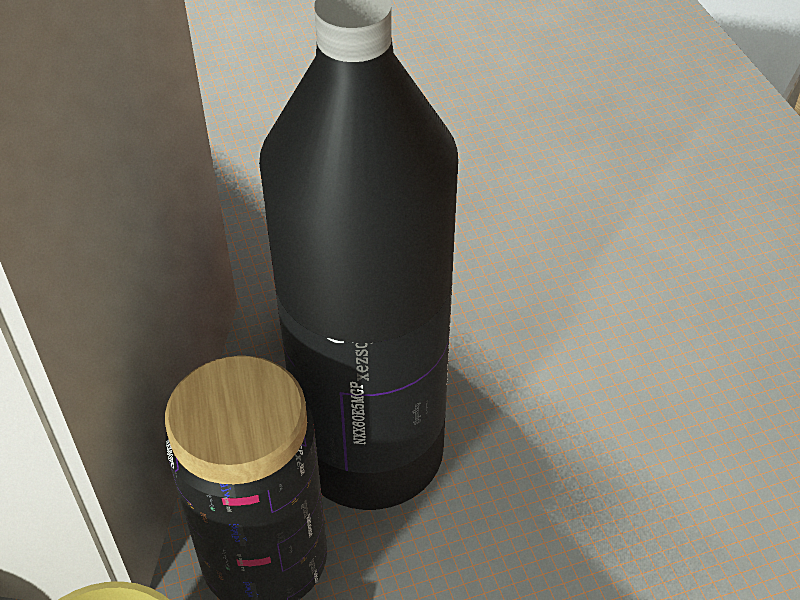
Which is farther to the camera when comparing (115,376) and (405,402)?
(405,402)

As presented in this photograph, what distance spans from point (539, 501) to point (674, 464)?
0.282ft

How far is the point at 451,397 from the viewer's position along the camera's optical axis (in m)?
0.69

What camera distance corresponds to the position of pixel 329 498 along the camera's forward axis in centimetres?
64.0

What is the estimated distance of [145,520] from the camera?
58.6 centimetres

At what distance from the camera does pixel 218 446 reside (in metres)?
0.49

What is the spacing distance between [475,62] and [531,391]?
332mm

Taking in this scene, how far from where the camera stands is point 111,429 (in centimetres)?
51.9

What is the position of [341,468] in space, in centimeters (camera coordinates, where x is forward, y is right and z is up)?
(60.8, -3.2, -9.3)

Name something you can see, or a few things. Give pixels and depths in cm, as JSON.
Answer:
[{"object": "bottle", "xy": [364, 257], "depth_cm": 47.5}]

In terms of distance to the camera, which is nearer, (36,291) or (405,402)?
(36,291)

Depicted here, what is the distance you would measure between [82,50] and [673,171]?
506mm

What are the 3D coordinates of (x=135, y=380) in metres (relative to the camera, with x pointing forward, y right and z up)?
(0.546, -0.131, -0.040)

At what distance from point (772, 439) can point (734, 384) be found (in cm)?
4.4

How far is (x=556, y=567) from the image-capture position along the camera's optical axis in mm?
614

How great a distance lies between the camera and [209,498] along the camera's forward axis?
1.654 feet

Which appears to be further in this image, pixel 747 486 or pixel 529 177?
pixel 529 177

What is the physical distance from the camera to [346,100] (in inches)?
17.38
